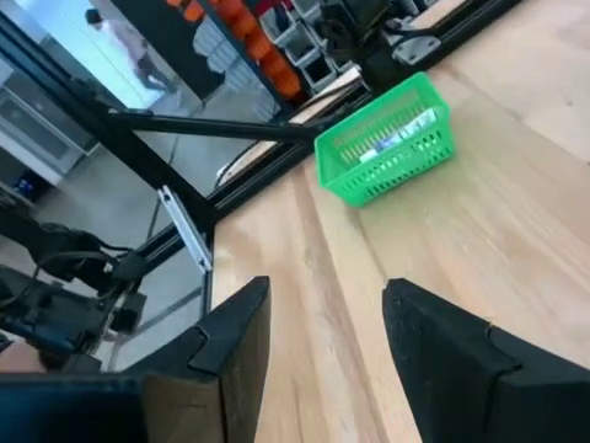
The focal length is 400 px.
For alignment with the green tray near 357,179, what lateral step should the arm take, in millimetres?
Close to 64 mm right.
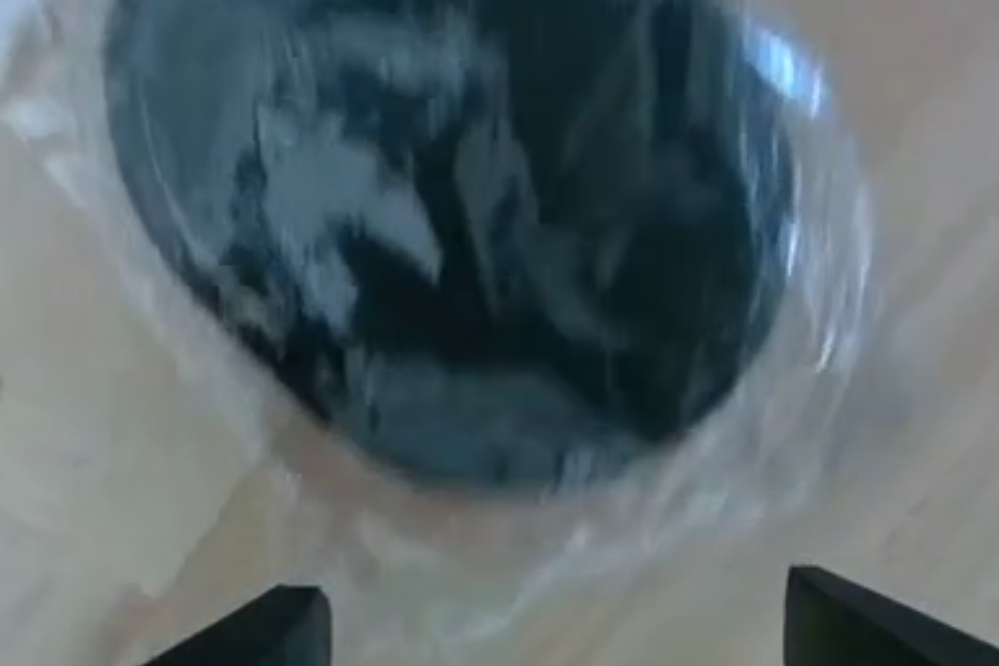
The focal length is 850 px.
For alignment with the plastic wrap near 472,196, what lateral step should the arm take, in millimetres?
Close to 11 mm left.
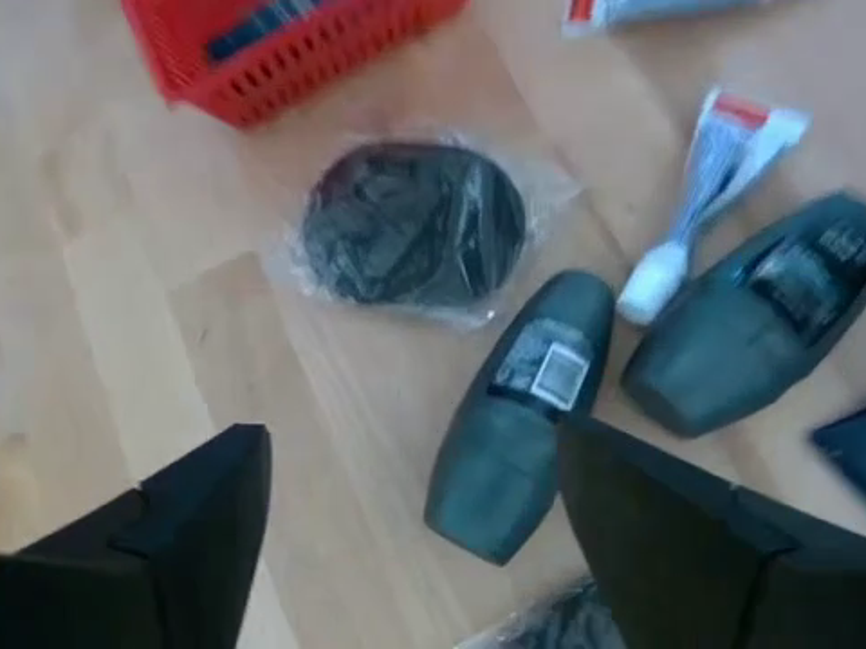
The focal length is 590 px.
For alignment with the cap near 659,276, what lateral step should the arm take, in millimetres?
Close to 98 mm right.
